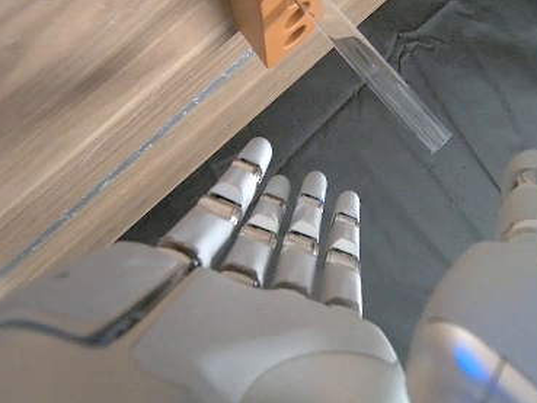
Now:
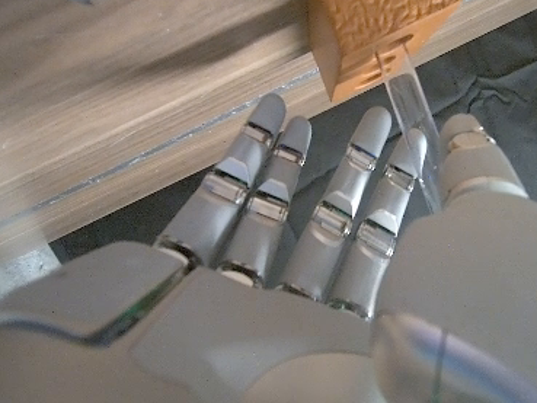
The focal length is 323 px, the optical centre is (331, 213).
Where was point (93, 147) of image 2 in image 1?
[65, 168]
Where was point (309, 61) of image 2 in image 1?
[240, 43]
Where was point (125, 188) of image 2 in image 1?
[100, 224]
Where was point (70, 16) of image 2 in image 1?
[33, 16]
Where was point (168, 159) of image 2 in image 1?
[135, 180]
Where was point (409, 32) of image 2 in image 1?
out of view
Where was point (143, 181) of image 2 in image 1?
[116, 212]
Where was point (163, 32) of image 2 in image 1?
[108, 25]
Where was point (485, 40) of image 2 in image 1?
out of view
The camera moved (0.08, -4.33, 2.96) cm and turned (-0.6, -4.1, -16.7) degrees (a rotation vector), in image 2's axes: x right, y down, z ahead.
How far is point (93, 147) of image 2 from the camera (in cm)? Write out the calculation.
In image 1: (65, 168)
Lens distortion: small
Corrected for the turn = (65, 168) rotated by (0.6, 4.1, 16.7) degrees = (124, 99)
Shift in y = 99 - 147 = -48 px
Pixels from centre = 99 - 213 = -114 px
Depth = (focal length × move down - pixels from centre × move ahead) / shift = (323 × (-4.33) - (-114) × 2.96) / (-48) = (-1398.59 - (-337.44)) / (-48) = -1061.15 / (-48) = 22.1 cm
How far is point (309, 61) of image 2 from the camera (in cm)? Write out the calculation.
In image 1: (240, 43)
Lens distortion: small, but non-square pixels can throw off triangulation
Estimated depth ≈ 25.3 cm
